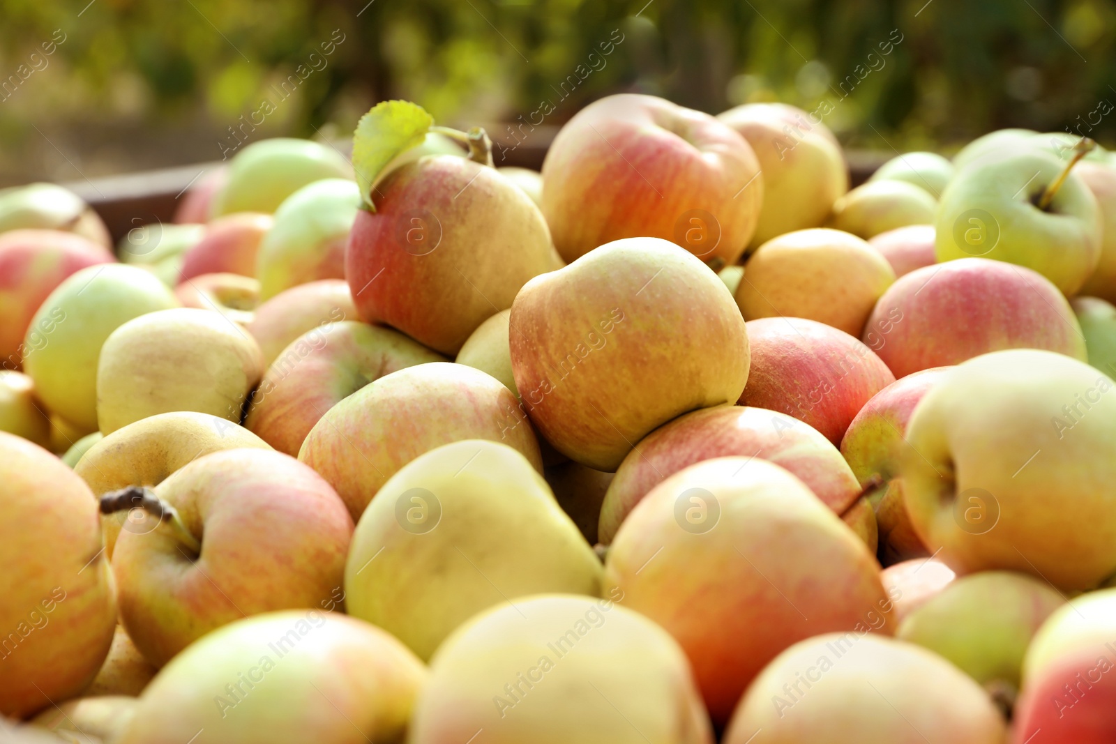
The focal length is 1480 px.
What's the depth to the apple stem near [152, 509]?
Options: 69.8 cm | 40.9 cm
40.9 cm
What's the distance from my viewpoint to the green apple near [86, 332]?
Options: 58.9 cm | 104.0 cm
58.9 cm
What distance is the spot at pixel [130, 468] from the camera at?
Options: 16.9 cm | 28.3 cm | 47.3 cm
47.3 cm
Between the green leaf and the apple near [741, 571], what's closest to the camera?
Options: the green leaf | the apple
the apple
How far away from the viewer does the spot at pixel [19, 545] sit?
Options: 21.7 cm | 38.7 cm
38.7 cm
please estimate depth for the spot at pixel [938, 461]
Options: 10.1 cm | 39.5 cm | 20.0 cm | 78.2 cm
39.5 cm
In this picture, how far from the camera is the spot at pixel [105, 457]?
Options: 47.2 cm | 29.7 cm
47.2 cm
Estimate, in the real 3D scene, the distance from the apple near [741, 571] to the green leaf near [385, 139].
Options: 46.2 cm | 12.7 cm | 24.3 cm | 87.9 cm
24.3 cm
